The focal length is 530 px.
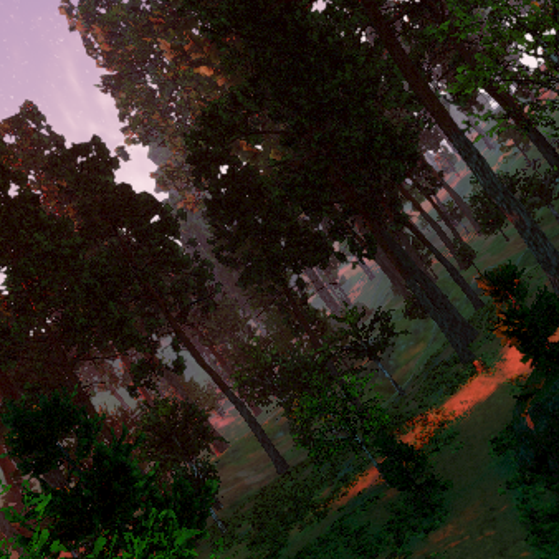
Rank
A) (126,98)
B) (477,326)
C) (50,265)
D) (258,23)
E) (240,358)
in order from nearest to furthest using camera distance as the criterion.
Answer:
(258,23) < (477,326) < (50,265) < (240,358) < (126,98)

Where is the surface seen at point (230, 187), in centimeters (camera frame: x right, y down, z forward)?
(-337, -659, 3957)

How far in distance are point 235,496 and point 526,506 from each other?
2838 centimetres

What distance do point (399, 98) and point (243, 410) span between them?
2445 cm

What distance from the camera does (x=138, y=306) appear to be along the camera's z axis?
43878 mm

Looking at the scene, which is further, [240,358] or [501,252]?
[240,358]

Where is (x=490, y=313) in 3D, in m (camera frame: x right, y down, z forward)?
(14.09, 2.31, 33.94)

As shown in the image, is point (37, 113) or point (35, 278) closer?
point (35, 278)

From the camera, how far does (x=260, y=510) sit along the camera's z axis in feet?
108

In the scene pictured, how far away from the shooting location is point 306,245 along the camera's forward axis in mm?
39956

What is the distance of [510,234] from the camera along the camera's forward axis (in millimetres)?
55520

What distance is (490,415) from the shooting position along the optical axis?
22.3m

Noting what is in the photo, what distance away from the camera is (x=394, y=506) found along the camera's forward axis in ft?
69.9

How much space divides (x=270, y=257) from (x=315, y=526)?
18.6 meters

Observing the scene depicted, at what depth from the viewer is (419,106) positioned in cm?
3514

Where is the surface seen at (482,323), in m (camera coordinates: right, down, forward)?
(13.49, 2.96, 33.83)

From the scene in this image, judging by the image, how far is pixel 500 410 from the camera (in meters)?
22.1

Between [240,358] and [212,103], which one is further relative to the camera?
[240,358]

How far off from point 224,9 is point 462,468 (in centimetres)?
2790

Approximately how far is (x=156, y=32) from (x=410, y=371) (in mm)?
55290

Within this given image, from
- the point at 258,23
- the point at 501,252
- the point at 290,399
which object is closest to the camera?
the point at 258,23

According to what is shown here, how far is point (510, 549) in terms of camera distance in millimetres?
14614

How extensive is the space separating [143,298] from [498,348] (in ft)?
91.3
